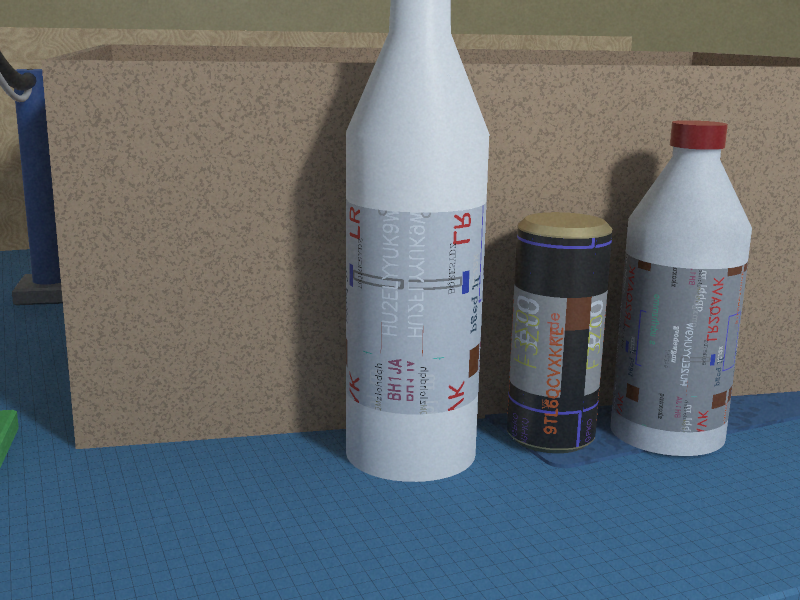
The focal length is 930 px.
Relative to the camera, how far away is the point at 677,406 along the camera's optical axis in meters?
0.534

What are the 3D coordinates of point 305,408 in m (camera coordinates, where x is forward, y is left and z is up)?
(0.568, 0.058, -0.066)

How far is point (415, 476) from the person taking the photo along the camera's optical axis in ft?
1.675

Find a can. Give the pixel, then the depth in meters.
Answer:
(558, 330), 0.518 meters

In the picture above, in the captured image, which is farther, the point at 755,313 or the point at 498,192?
the point at 755,313

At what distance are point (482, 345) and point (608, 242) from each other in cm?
11.0

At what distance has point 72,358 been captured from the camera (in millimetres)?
528

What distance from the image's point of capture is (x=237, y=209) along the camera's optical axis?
525mm

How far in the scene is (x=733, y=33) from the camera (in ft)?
11.547

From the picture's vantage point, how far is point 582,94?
55.1 centimetres

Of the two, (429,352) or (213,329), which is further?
(213,329)

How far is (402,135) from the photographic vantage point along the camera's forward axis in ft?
1.510

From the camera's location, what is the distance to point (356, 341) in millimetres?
505

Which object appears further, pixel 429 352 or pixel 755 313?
pixel 755 313

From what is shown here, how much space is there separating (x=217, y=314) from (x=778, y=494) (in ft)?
1.074

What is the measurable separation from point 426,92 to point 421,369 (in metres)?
0.143

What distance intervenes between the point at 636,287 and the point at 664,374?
0.052 metres

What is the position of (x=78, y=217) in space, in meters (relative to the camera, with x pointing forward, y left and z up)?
(0.507, 0.175, 0.045)
